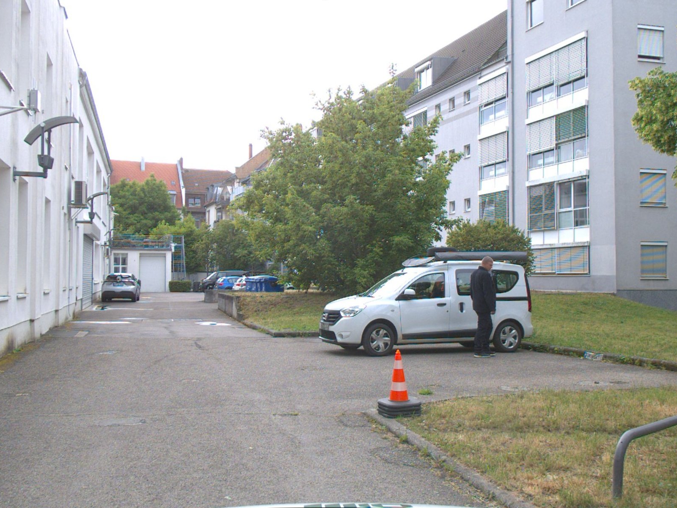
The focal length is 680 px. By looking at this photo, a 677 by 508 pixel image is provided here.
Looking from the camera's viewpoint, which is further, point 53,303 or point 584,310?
point 584,310

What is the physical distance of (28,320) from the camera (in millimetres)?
14202

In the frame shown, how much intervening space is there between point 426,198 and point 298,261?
5.14 metres

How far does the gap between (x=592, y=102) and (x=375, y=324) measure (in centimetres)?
2273

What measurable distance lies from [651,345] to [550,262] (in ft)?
65.8

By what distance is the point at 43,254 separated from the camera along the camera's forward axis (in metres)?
15.7

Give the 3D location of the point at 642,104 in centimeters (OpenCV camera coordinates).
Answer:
(764, -359, 1736)

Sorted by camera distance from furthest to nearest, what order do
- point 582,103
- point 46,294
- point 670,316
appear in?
point 582,103
point 670,316
point 46,294

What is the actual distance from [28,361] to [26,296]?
2.85 meters

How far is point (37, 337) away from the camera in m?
15.0

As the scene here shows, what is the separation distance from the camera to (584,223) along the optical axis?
112 feet

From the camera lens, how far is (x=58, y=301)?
1907 cm

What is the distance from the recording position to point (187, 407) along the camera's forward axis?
7.64 metres

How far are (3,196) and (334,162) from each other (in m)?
16.1

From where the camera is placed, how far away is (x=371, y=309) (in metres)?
12.8

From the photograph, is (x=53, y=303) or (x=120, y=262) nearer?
(x=53, y=303)

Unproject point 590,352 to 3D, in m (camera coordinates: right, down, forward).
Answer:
(4.66, 1.72, 12.73)

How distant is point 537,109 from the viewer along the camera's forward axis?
1384 inches

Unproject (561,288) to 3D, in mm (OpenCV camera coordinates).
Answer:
(10749, 1561, 33231)

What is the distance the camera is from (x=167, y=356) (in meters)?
13.1

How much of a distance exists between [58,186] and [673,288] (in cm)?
2582

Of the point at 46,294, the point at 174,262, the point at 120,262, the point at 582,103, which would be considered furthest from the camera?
the point at 174,262

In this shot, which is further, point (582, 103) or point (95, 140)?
point (95, 140)
